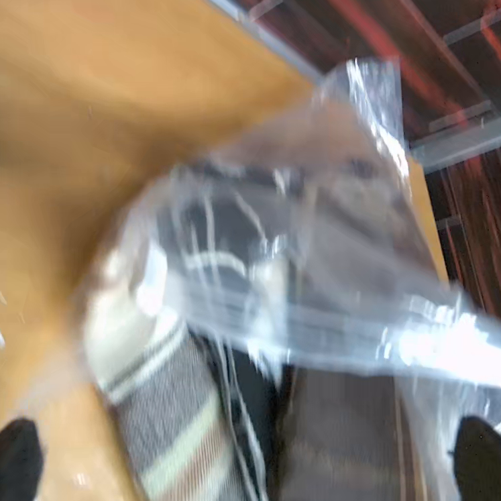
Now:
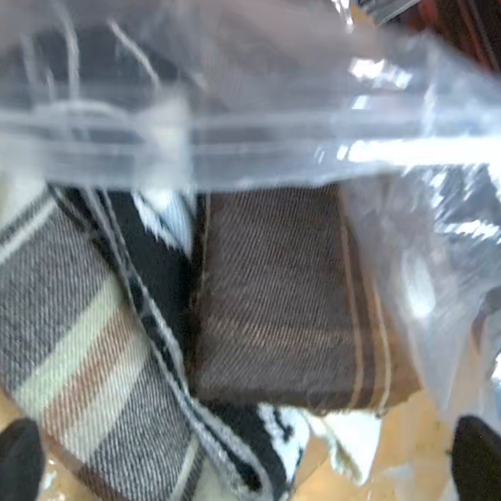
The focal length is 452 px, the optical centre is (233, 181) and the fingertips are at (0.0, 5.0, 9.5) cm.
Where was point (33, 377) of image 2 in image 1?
[156, 466]
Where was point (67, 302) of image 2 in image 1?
[186, 407]
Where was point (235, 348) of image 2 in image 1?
[310, 471]
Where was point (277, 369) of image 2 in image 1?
[340, 494]
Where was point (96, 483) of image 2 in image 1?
out of view
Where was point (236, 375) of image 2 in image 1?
[308, 494]
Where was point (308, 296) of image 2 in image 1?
[368, 436]
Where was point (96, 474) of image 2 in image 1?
out of view
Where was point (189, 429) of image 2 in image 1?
out of view
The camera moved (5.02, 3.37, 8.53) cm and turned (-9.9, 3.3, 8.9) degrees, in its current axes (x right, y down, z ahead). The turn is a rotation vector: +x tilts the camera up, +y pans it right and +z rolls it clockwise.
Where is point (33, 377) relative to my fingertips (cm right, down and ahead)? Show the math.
Match in image 1: (156, 466)
Lens distortion: small
With the camera's turn undone = (156, 466) rotated by (9.9, -3.3, -8.9) degrees = (173, 378)
Parallax in x = 173 − 33 = 140 px
Pixels from centre = 173 − 233 = -60 px
Depth = (focal length × move right − pixels from centre × move ahead) ÷ parallax = (452 × 5.02 − (-60) × 8.53) ÷ 140 = (2269.04 − (-511.8)) ÷ 140 = 2780.84 ÷ 140 = 19.9 cm
Right of the camera ≈ -8.8 cm
Down from the camera ≈ 8.1 cm
Offset = (right, down, depth) − fingertips = (-8.8, 8.1, 19.9) − (0.0, 5.0, 9.5) = (-8.8, 3.1, 10.4) cm
Is that point where the fingertips would close? no
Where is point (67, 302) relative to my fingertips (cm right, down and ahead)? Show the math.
Match in image 1: (186, 407)
Lens distortion: small
With the camera's turn undone = (186, 407) rotated by (9.9, -3.3, -8.9) degrees = (191, 324)
Parallax in x = 191 − 67 = 124 px
Pixels from centre = 191 − 233 = -42 px
Depth = (focal length × move right − pixels from centre × move ahead) ÷ parallax = (452 × 5.02 − (-42) × 8.53) ÷ 124 = (2269.04 − (-358.26)) ÷ 124 = 2627.3 ÷ 124 = 21.2 cm
Right of the camera ≈ -7.8 cm
Down from the camera ≈ 5.3 cm
Offset = (right, down, depth) − fingertips = (-7.8, 5.3, 21.2) − (0.0, 5.0, 9.5) = (-7.8, 0.3, 11.7) cm
Is that point where the fingertips would close? no
